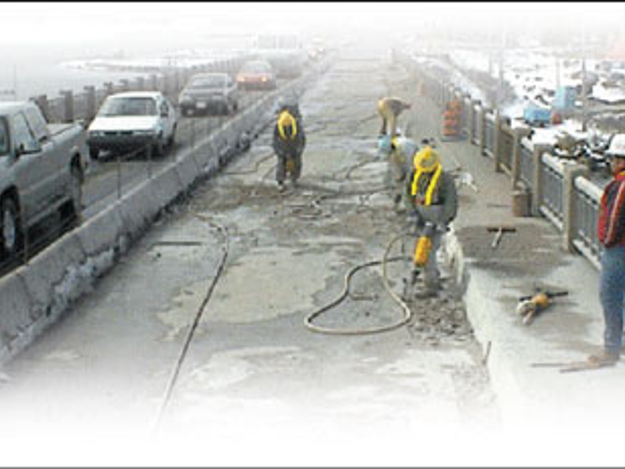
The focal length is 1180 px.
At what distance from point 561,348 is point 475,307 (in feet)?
6.92

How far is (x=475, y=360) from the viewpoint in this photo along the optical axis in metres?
10.5

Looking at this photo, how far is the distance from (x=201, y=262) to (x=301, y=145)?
6.67m

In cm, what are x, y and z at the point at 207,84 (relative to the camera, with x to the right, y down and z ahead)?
(-380, -546, 4314)

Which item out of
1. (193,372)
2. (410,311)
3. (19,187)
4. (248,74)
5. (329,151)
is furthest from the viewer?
(248,74)

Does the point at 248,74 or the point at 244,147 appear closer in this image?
the point at 244,147

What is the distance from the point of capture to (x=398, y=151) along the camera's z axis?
1474cm

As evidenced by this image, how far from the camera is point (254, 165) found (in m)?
26.1

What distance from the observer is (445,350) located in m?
10.9

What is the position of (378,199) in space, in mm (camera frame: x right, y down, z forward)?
(1130, -591, 20240)

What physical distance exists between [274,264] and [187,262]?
1131 millimetres

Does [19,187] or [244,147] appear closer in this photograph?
[19,187]

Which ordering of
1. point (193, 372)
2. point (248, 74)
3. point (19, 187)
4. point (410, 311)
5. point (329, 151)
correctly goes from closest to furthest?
point (193, 372) < point (410, 311) < point (19, 187) < point (329, 151) < point (248, 74)

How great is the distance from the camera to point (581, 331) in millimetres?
10035

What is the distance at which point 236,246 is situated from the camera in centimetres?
1618

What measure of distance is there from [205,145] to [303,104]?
77.9ft

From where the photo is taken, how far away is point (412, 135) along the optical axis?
32.2 meters

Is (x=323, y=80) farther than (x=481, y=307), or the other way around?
(x=323, y=80)

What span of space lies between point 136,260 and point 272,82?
4611cm

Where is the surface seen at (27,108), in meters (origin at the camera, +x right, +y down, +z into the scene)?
(-4.10, -1.81, 17.13)

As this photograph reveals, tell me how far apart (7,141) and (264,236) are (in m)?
3.76

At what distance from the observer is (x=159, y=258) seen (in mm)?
15381

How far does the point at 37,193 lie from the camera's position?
1634 cm
